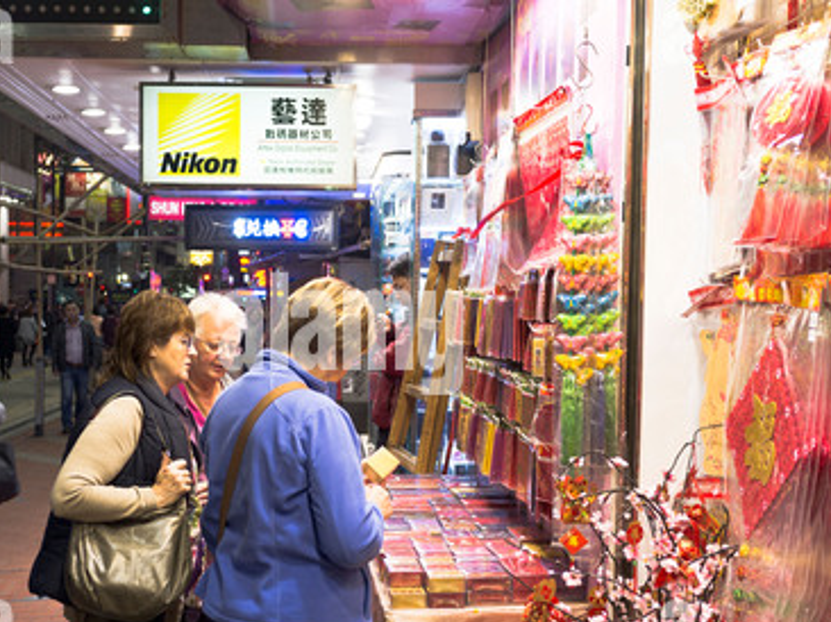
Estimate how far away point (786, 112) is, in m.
1.963
